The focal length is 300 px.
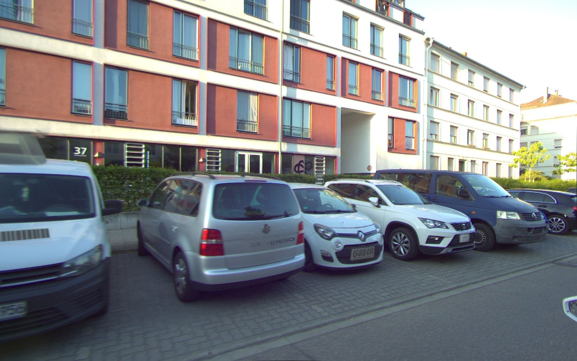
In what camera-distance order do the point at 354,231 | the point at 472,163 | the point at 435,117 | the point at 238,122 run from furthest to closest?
the point at 472,163 → the point at 435,117 → the point at 238,122 → the point at 354,231

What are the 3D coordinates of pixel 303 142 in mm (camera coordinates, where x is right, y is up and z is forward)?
(847, 2577, 19833)

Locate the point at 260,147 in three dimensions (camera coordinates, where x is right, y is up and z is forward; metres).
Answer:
(-1.88, 2.09, 18.23)

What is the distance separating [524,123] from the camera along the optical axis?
58686 mm

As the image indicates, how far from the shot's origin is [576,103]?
5472cm

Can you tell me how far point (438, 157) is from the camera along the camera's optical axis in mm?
27941

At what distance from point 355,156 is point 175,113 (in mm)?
14563

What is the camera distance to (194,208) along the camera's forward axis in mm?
3583

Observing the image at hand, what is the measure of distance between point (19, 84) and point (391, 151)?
23.0m

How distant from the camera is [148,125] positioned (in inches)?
591

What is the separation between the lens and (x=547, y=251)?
700 cm

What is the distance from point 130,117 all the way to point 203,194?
528 inches

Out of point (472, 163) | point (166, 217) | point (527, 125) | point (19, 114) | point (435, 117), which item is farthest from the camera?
point (527, 125)

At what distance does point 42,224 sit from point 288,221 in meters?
2.72

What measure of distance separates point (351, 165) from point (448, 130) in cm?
1200

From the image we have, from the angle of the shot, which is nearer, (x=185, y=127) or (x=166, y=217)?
(x=166, y=217)

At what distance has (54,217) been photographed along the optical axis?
3.21m

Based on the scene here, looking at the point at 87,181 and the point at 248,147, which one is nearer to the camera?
the point at 87,181

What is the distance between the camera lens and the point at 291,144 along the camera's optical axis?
1942cm

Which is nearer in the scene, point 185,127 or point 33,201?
point 33,201

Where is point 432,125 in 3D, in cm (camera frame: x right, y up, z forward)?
(1330, 510, 2769)

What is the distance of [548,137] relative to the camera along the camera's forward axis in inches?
2190

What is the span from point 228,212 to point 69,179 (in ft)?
10.2
